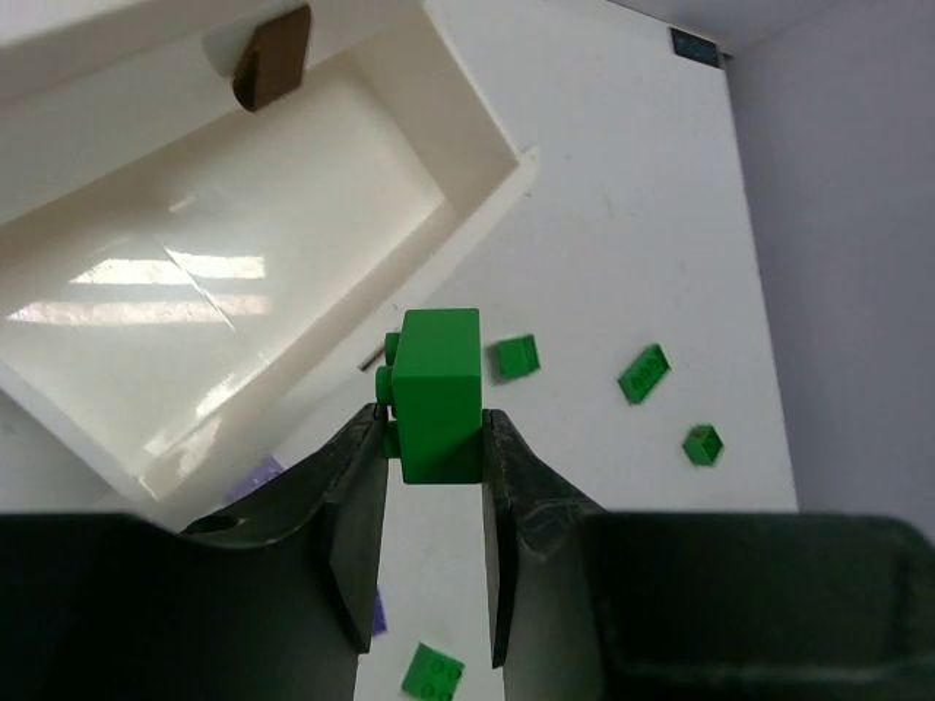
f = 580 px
A grasp on the green studded plastic brick requires a jaw opening of about 2.4 cm.
The green studded plastic brick is at a depth of 12.7 cm.
The camera sees the pulled-out shallow white drawer at a depth of 28.6 cm.
